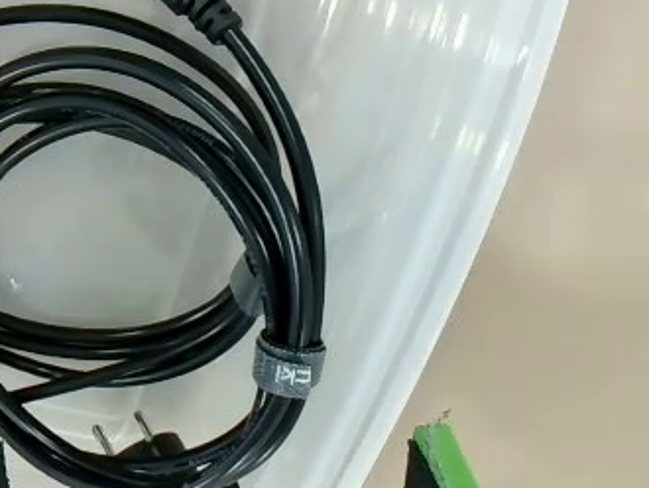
how about point (201, 313), is it farther than 100 mm from the camera
Answer yes or no.
=> yes
How far off is point (640, 8) from whoever took this picture? In mm, please. Number only.
=> 273
Farther one, point (498, 63) or point (539, 469)?
=> point (539, 469)
